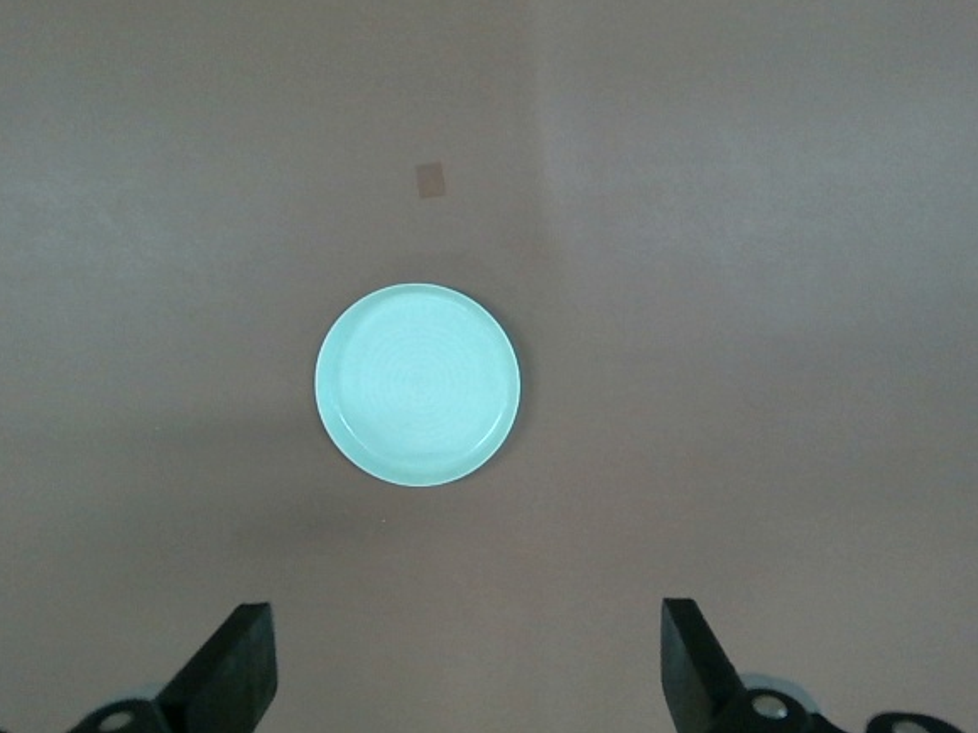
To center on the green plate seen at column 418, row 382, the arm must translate left.
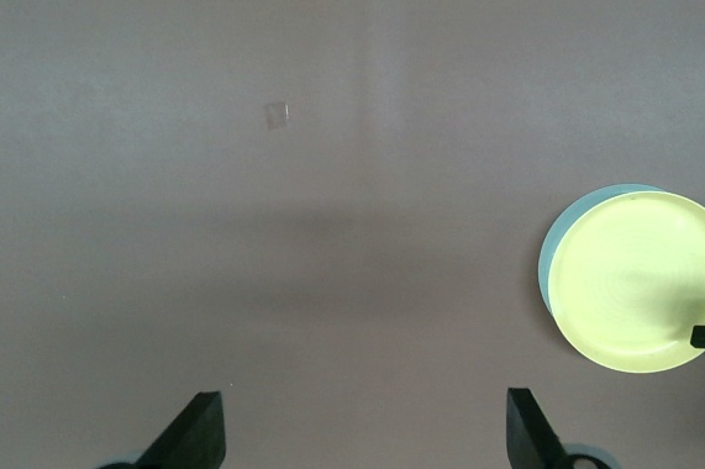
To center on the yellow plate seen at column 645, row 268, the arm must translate right.
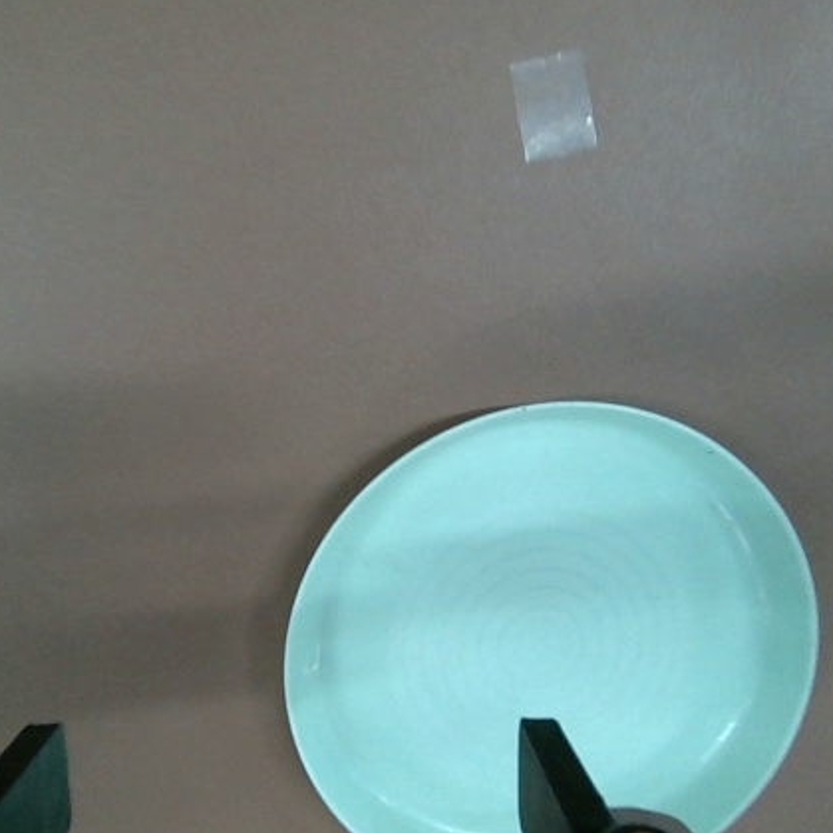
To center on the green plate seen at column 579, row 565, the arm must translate right.
